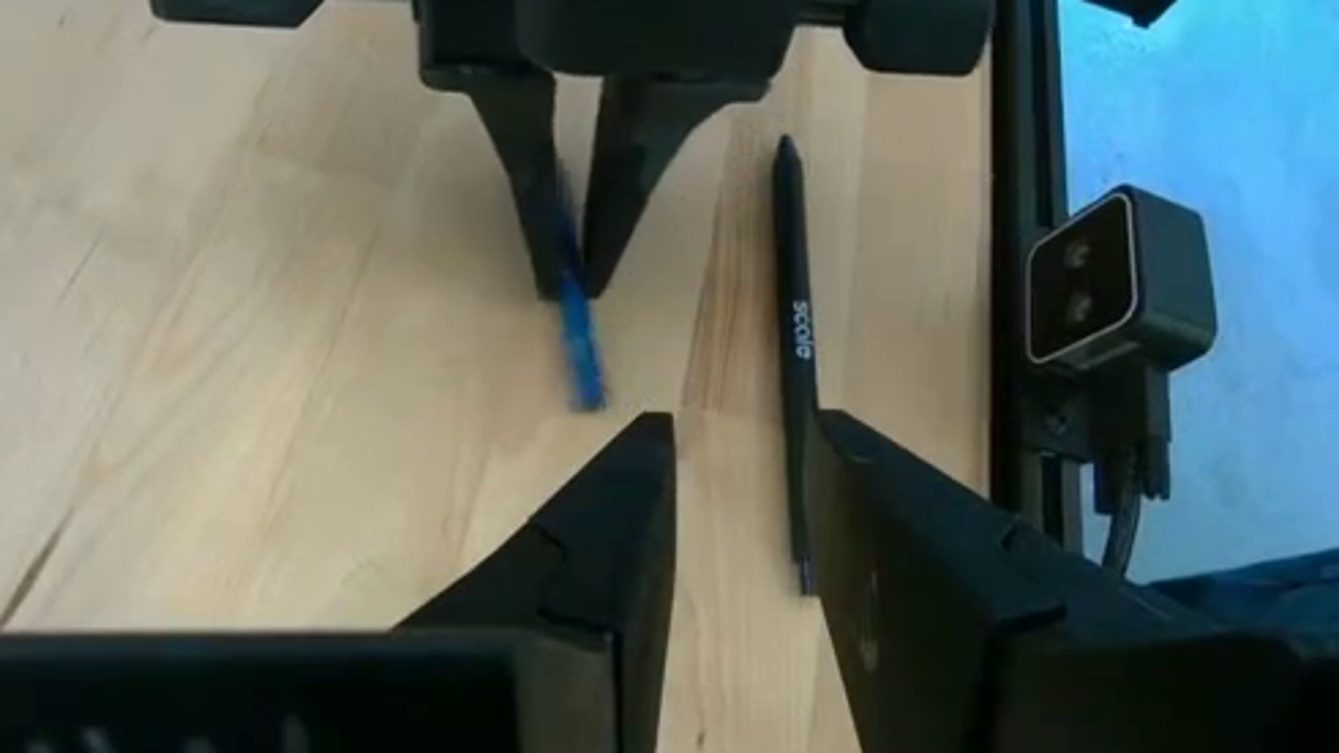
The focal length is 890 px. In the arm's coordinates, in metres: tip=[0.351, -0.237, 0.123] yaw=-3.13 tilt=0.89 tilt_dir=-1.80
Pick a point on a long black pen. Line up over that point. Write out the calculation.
Long black pen: pixel (794, 315)
Where the gripper would land: (554, 630)
Gap right in the picture: about 0.065 m
Gap up in the picture: about 0.091 m
Picture right, in the arm's axes = (cos(yaw), sin(yaw)) = (cos(-3.13), sin(-3.13)) = (-1.000, -0.012)
Picture up, in the arm's axes = (-sin(yaw), cos(yaw)) = (0.012, -1.000)
Move = gap right * picture right + gap up * picture up = 0.065 * (-1.000, -0.012) + 0.091 * (0.012, -1.000) = (-0.064, -0.092) m
New position = tip + move = (0.351, -0.237) + (-0.064, -0.092) = (0.287, -0.329) m
Distance to move = sqrt((-0.064)^2 + (-0.092)^2) = 0.112 m
Lined up before moving (within 0.02 m)? 0.112 >= 0.02, so no
